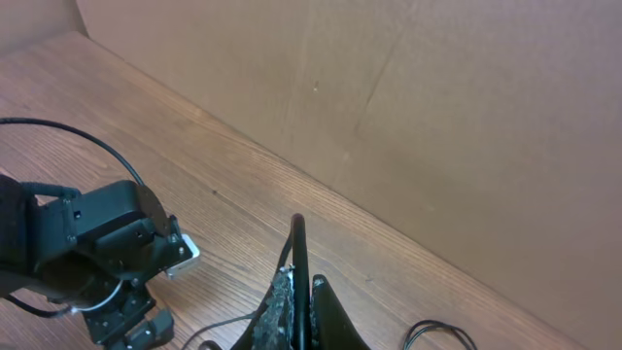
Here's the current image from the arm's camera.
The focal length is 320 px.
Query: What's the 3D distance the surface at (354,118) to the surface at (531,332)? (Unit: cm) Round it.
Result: 53 centimeters.
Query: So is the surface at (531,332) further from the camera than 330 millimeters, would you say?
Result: Yes.
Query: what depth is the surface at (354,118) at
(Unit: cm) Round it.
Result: 57 centimeters.
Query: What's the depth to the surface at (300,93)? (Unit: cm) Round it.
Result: 60 centimeters.
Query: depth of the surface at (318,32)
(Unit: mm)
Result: 504 millimeters.
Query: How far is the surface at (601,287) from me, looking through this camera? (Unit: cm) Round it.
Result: 50 centimeters.
